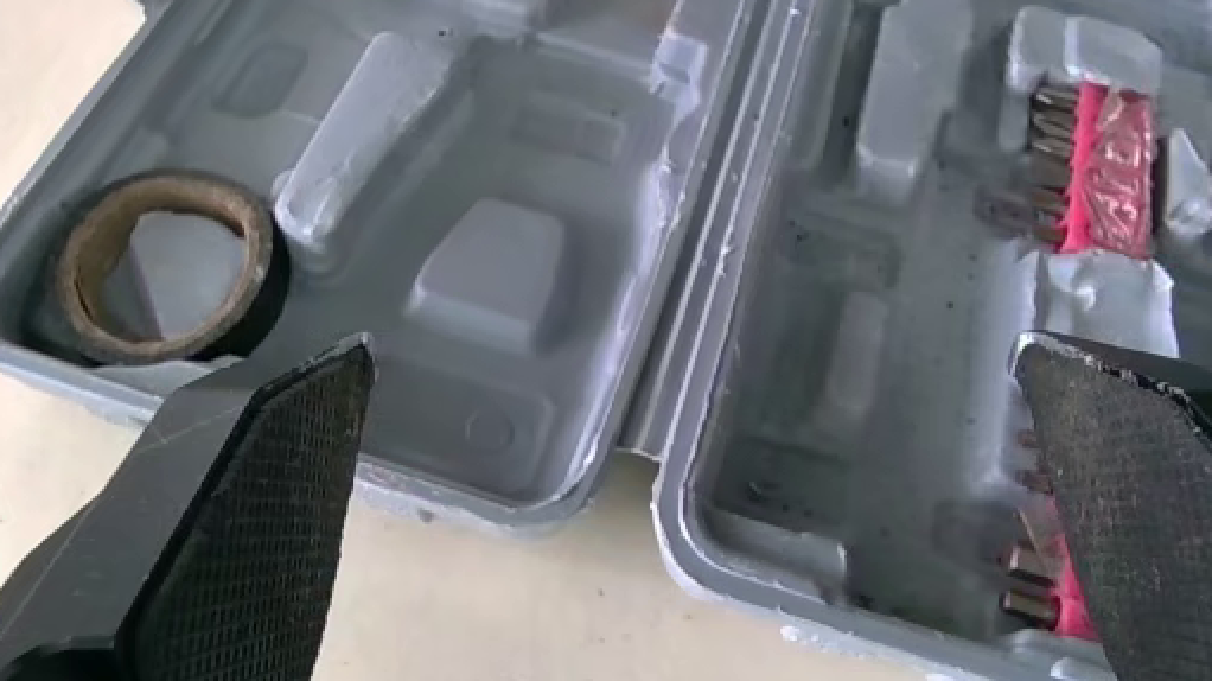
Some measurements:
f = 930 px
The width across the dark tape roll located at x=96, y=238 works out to 0.043 m.
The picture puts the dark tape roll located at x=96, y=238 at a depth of 0.178 m.
